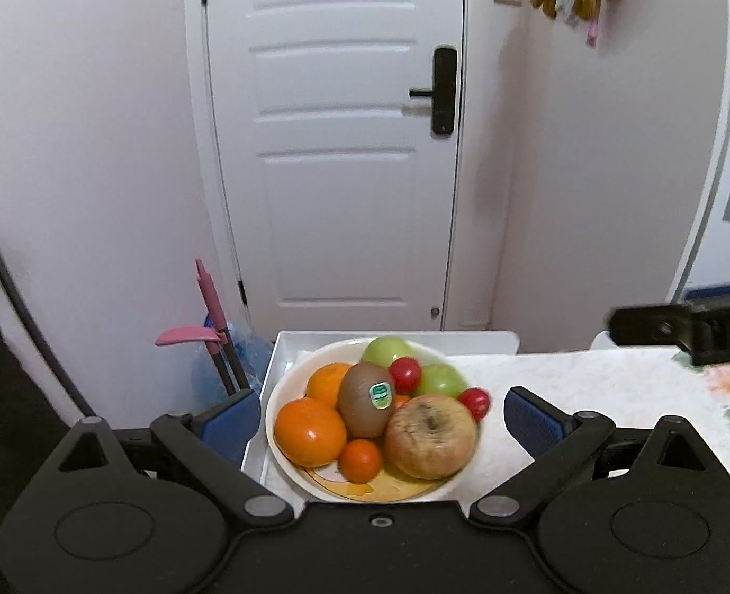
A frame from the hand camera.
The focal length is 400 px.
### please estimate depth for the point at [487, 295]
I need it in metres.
Approximately 1.443 m.

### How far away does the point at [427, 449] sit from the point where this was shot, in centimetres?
Approximately 27.4 cm.

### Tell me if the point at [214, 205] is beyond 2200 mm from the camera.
No.

